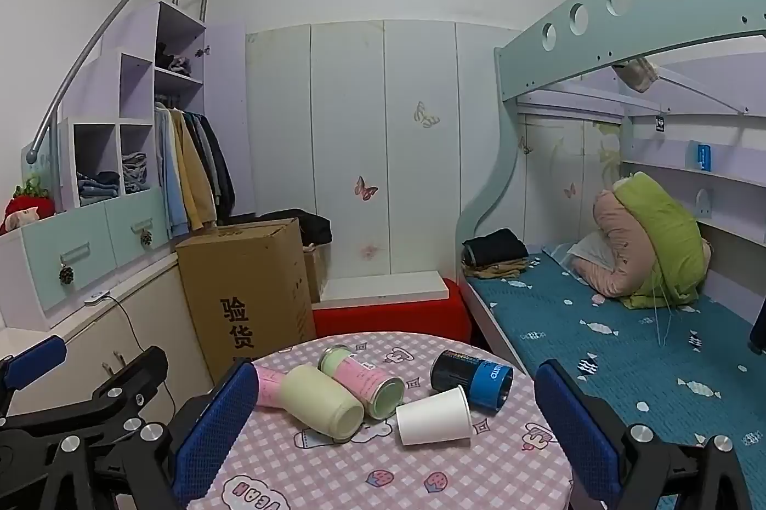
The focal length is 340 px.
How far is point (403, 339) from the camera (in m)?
0.661
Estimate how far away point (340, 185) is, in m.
1.769
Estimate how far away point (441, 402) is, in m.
0.390
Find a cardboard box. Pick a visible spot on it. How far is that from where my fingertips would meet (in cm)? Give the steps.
Where the fingertips would meet: pixel (397, 360), depth: about 12.9 cm
Cardboard box: pixel (317, 257), depth: about 164.4 cm
Forward = object depth - fingertip depth = 164.4 - 12.9 = 151.5 cm
Right of the fingertips: about -38.1 cm
Down from the fingertips: about -8.1 cm
Distance = sqrt(forward^2 + right^2 + down^2) = sqrt(151.5^2 + (-38.1)^2 + (-8.1)^2) = 156.4 cm
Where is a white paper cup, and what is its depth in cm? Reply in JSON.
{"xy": [438, 418], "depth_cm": 37.8}
